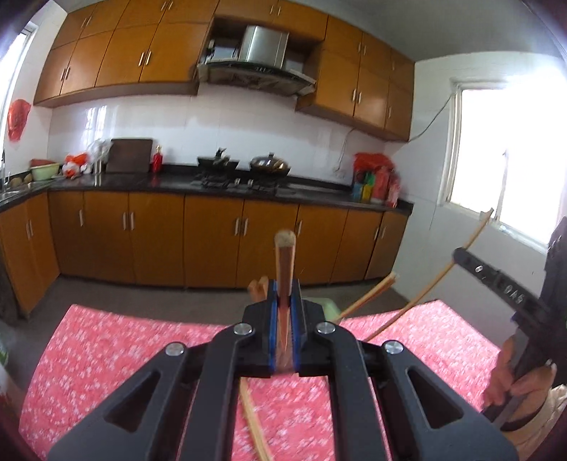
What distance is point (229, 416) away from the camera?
0.042 meters

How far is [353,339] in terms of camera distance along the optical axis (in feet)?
0.229

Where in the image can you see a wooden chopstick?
[284,264]

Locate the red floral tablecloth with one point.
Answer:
(105,350)

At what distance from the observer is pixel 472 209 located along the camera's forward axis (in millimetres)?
1292

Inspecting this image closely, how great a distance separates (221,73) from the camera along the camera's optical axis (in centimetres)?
127.1

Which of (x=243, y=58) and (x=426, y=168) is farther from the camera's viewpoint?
(x=426, y=168)

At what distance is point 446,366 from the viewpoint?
37.5 centimetres

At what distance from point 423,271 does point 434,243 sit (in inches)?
11.21

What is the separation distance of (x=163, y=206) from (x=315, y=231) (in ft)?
3.509

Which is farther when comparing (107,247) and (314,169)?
(314,169)

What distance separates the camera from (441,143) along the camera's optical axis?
1.507 meters

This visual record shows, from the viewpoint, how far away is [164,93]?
53.46 inches

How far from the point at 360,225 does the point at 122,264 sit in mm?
1850

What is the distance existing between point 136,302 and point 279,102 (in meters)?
1.986

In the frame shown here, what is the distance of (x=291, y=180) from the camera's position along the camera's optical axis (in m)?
2.029

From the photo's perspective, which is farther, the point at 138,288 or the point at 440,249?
the point at 440,249

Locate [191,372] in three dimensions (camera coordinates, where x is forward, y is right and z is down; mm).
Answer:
(61, -32, 50)

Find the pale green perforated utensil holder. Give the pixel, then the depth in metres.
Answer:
(329,307), 0.378 metres

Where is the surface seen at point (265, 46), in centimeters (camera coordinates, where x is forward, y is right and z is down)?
(125.7, -13.7, -141.6)
